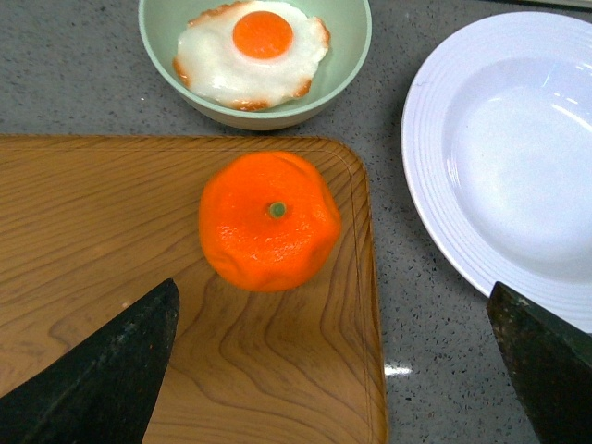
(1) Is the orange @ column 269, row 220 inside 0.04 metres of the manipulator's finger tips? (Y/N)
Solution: N
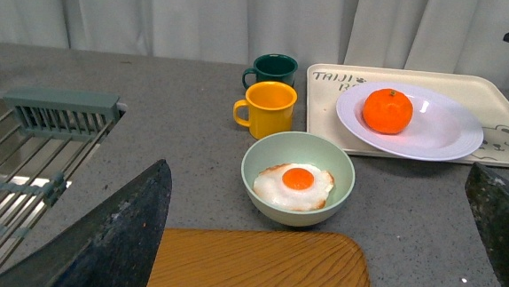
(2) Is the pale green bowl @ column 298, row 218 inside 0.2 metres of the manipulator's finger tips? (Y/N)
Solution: N
